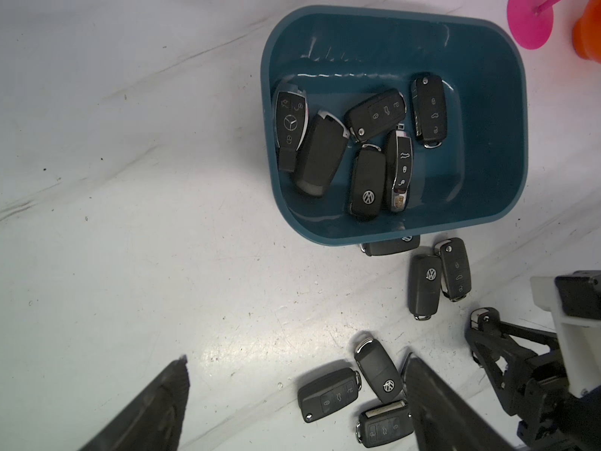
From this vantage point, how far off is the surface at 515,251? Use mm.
About 343 mm
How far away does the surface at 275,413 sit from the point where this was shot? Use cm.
About 25.8 cm
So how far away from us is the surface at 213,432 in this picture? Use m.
About 0.239 m
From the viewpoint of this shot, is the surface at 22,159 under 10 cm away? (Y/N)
N
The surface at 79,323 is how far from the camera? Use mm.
About 199 mm
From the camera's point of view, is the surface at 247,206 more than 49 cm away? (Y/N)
N
